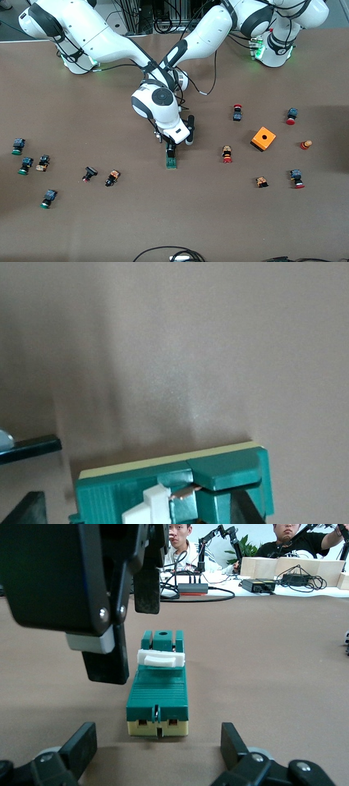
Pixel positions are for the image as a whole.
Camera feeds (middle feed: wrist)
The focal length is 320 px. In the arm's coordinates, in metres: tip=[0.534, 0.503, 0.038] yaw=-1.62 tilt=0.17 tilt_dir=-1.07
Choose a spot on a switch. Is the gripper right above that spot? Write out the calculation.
Switch: pixel (110, 514)
Spot straight below the gripper: (137, 500)
Offset right in the picture ≈ -0.014 m
Offset up in the picture ≈ -0.013 m
Picture right, in the arm's axes = (cos(yaw), sin(yaw)) = (cos(-1.62), sin(-1.62)) = (-0.049, -0.999)
Picture up, in the arm's axes = (-sin(yaw), cos(yaw)) = (0.999, -0.049)
Move = offset right × picture right + offset up × picture up = -0.014 × (-0.049, -0.999) + (-0.013) × (0.999, -0.049) = (-0.012, 0.015) m
Target = tip + move = (0.534, 0.503) + (-0.012, 0.015) = (0.522, 0.518) m
Length of the move = √((-0.012)² + 0.015²) = 0.019 m
Lined up (within 0.02 m)? 0.019 < 0.02, so yes
